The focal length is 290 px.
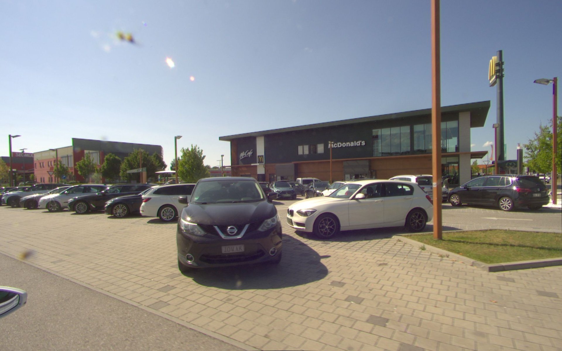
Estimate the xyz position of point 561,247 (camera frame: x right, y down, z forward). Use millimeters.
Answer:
(5779, 1320, 5934)

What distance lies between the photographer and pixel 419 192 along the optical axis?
26.9 ft

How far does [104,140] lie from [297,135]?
56400 mm

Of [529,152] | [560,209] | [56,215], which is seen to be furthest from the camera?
[529,152]

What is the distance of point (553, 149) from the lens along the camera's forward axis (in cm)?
1499

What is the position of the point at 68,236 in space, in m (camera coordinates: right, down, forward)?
(-6.25, 1.57, 8.44)

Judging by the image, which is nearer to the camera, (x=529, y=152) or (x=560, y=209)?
(x=560, y=209)

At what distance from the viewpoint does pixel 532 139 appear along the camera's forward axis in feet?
72.1

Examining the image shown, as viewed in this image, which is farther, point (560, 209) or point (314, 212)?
point (560, 209)

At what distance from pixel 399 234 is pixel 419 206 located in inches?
38.3

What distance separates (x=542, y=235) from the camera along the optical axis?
23.7 feet

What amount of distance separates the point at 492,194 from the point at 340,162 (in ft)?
97.4

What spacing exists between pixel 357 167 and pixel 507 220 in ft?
99.4

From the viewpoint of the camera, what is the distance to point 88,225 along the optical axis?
34.8ft

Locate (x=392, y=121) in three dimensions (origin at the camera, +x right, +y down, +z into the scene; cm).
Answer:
(1482, -763, 3832)

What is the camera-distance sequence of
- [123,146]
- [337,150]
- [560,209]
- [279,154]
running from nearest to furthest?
[560,209] → [337,150] → [279,154] → [123,146]

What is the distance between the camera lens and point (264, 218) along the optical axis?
4.73 m

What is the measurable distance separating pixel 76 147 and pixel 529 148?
275ft

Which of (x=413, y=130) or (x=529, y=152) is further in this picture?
(x=413, y=130)

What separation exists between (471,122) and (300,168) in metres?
25.1

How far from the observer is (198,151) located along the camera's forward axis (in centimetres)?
2998

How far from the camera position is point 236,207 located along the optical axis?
16.1 feet

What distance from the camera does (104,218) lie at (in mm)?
12432
